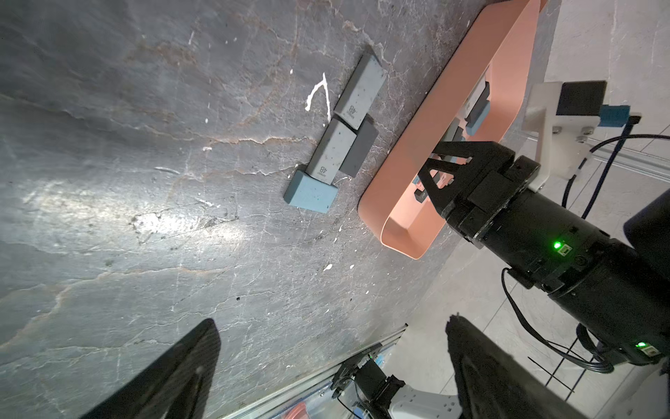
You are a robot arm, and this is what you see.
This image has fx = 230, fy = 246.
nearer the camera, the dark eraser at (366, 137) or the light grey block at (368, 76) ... The light grey block.
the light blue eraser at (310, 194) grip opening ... 2.4 cm.
